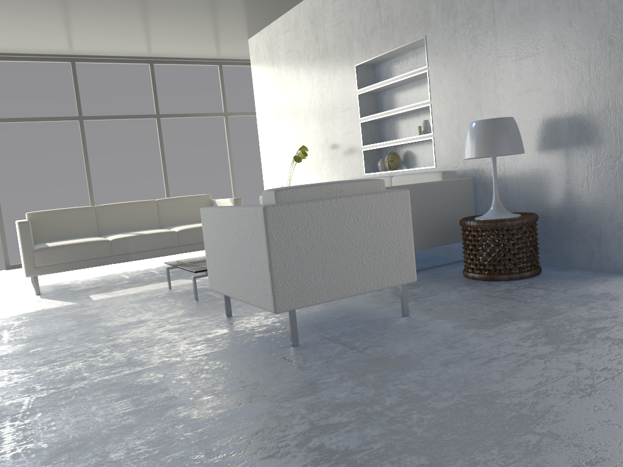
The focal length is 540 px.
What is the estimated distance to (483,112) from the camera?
3668mm

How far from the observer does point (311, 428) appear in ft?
4.84

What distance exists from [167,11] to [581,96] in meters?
4.04

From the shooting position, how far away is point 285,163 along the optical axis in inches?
246

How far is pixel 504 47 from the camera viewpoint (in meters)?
3.45

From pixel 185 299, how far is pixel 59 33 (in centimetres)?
388

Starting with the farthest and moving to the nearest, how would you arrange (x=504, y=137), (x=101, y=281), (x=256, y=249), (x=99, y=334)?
(x=101, y=281), (x=504, y=137), (x=99, y=334), (x=256, y=249)

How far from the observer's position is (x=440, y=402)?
61.3 inches

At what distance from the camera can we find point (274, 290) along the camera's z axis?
2163 millimetres

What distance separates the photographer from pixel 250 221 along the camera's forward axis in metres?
2.26

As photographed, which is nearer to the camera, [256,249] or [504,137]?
[256,249]

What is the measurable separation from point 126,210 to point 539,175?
364 centimetres

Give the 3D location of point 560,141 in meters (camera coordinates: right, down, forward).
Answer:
(1.47, -0.55, 3.20)

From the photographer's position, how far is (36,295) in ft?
13.9

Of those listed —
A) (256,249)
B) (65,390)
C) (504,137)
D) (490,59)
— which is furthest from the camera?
(490,59)

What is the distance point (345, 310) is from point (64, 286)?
9.50 ft

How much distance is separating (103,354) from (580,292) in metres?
2.28

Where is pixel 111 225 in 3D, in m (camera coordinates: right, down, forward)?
(-1.88, -0.07, 5.07)

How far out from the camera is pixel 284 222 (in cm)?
217

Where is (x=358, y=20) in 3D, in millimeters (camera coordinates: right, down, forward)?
(408, -1868, 4726)

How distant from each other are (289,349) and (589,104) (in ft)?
7.18

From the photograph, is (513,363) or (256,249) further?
(256,249)

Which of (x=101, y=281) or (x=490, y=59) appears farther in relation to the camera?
(x=101, y=281)
